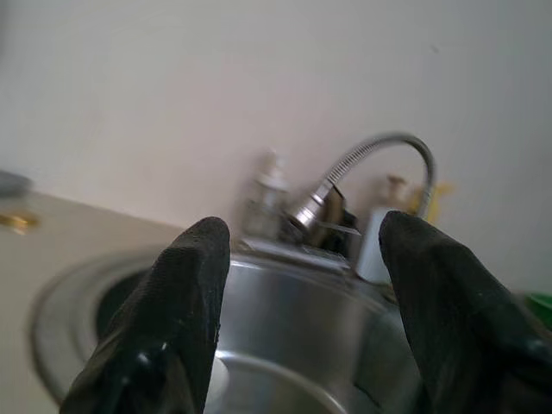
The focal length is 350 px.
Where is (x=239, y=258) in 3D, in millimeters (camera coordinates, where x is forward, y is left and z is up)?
(574, 63, -91)

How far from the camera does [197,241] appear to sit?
78mm

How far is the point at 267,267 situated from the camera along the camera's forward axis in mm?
570

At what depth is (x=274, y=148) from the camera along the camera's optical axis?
0.658 metres

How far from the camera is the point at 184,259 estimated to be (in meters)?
0.069

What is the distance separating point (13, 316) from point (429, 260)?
0.332 m

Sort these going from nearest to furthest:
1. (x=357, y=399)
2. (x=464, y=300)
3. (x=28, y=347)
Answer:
(x=464, y=300)
(x=28, y=347)
(x=357, y=399)

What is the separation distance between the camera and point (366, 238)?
61.2 centimetres

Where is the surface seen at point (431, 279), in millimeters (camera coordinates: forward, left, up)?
(71, -31, -15)

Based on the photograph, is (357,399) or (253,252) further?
(253,252)

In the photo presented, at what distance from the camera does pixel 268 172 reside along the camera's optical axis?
63.0 cm

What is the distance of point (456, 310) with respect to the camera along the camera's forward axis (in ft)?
0.203

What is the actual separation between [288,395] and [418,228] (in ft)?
1.717

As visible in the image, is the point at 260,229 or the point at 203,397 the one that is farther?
the point at 260,229

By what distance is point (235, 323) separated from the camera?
55.0 centimetres

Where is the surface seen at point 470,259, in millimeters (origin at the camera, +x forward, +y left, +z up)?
(69, -38, -11)

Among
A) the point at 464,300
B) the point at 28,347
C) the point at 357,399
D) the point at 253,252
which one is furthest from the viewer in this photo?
the point at 253,252

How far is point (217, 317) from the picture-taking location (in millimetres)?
82

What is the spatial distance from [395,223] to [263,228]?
1.764 ft

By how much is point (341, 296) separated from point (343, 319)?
34 mm

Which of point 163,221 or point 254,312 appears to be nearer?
point 254,312

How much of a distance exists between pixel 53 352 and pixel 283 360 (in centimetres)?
37.8
